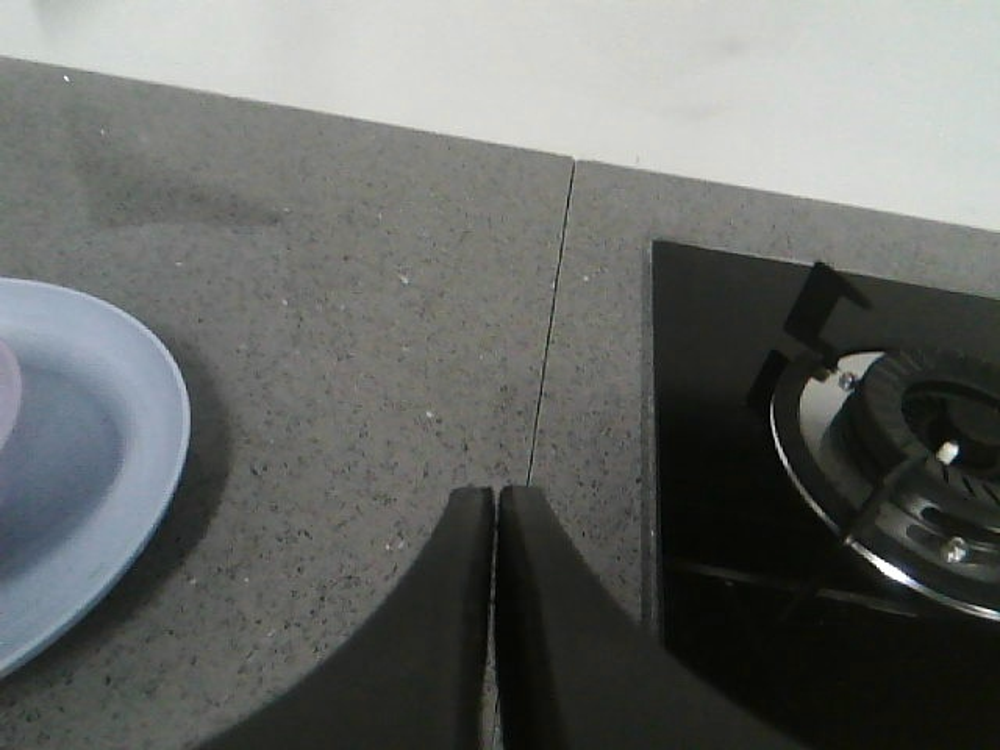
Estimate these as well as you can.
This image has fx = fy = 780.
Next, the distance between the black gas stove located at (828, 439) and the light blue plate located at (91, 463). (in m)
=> roughly 0.332 metres
